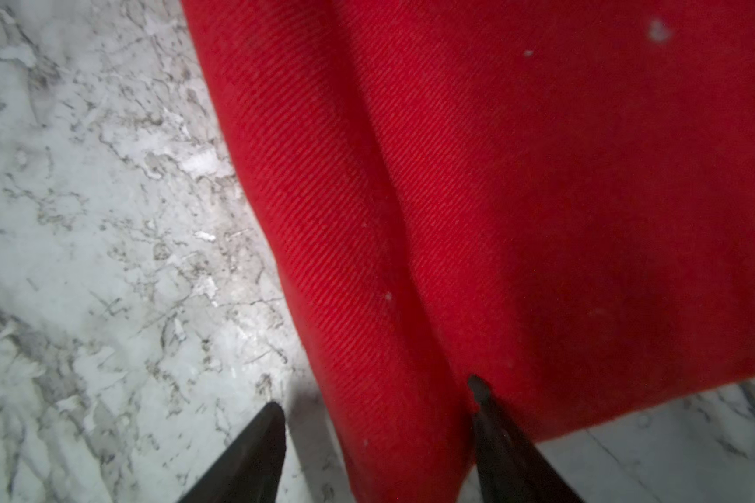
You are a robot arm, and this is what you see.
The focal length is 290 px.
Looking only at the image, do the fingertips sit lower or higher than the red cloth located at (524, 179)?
Lower.
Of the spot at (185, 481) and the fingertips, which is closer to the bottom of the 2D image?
The spot at (185, 481).
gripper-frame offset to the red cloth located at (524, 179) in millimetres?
42 mm to the right; 68 mm up; 25 mm forward.
